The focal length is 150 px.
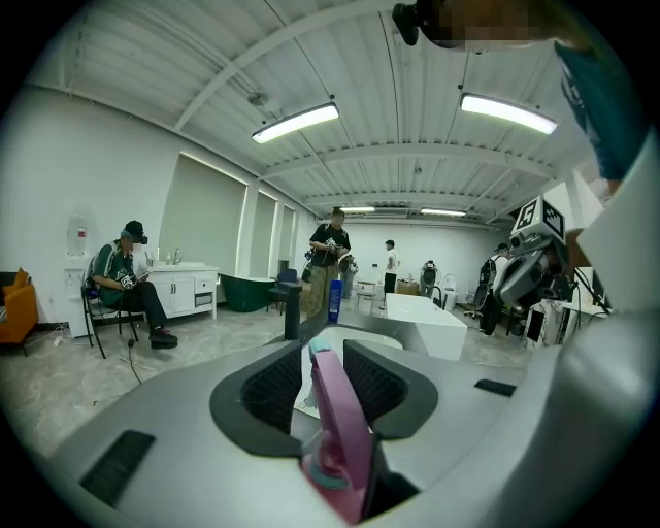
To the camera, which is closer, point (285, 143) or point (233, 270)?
point (285, 143)

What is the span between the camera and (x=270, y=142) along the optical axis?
87.36 inches

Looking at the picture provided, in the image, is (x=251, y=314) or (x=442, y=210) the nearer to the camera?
(x=251, y=314)

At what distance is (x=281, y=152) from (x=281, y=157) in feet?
0.58

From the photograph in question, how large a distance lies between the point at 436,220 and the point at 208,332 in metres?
6.06

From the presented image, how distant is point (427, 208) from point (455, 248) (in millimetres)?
1761

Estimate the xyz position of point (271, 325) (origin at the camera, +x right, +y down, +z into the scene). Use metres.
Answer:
(-0.906, 0.989, 2.295)

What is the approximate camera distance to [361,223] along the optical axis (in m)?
4.96

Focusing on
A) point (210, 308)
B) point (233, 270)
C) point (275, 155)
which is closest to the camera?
point (210, 308)

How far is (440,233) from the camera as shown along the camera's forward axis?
423.9 cm

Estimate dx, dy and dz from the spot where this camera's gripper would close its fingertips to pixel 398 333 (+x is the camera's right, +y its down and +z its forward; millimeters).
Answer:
(288, 246, 486)

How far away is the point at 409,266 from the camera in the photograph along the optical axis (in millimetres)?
4668

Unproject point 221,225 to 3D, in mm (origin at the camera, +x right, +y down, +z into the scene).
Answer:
(-2133, -755, 2684)

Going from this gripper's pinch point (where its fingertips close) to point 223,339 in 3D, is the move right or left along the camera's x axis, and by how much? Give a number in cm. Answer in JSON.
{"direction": "left", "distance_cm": 133.0}

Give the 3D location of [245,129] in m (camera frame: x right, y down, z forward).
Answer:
(-1.309, -2.122, 1.827)

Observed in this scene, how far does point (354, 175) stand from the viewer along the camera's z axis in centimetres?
321.9

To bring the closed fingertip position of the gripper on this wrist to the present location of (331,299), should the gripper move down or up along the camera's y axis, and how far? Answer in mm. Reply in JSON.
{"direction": "down", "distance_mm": 113}

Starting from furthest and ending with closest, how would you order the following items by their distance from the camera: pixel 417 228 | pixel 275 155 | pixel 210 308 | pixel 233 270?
pixel 417 228 > pixel 233 270 > pixel 275 155 > pixel 210 308

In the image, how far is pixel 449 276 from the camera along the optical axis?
165.86 inches

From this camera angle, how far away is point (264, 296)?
9.868ft

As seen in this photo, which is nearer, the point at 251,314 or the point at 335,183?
the point at 251,314

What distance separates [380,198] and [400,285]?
2712mm

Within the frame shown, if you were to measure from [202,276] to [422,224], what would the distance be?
18.108 feet

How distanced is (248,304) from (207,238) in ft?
4.76

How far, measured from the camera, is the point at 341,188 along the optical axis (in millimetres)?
3891

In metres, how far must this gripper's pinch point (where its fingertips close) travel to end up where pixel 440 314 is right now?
1.98

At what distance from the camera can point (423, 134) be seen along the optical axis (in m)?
1.69
